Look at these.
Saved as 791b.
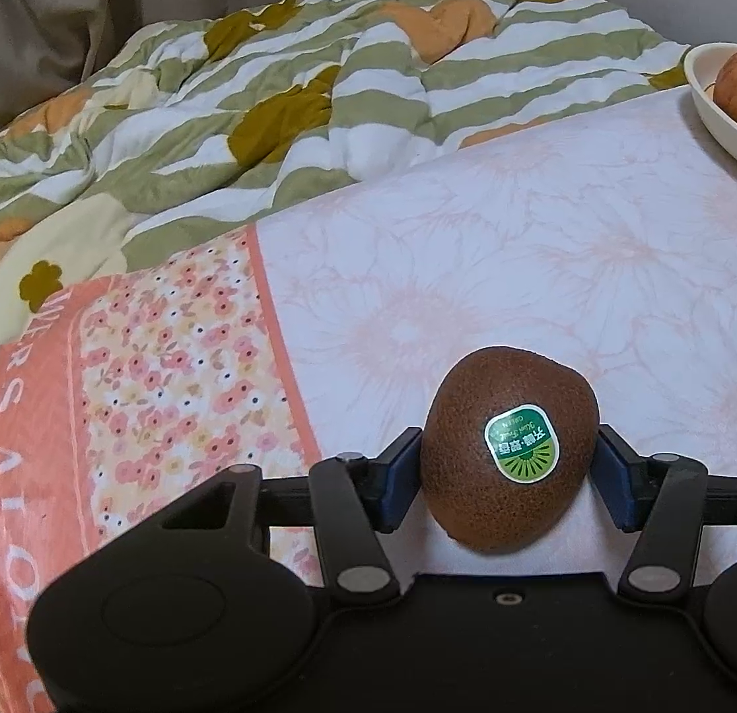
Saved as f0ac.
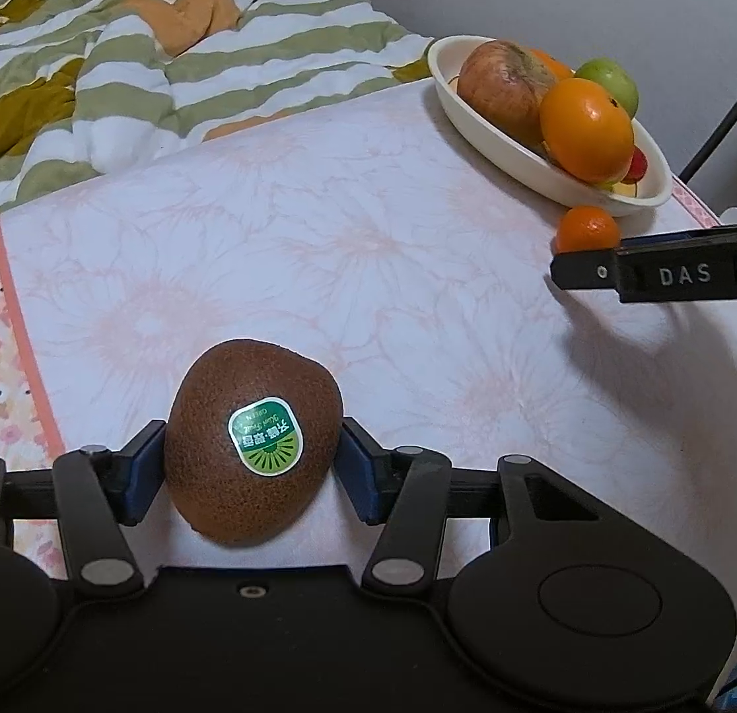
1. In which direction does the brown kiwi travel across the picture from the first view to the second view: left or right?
left
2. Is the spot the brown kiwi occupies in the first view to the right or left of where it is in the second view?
right
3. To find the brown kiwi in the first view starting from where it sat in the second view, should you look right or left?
right
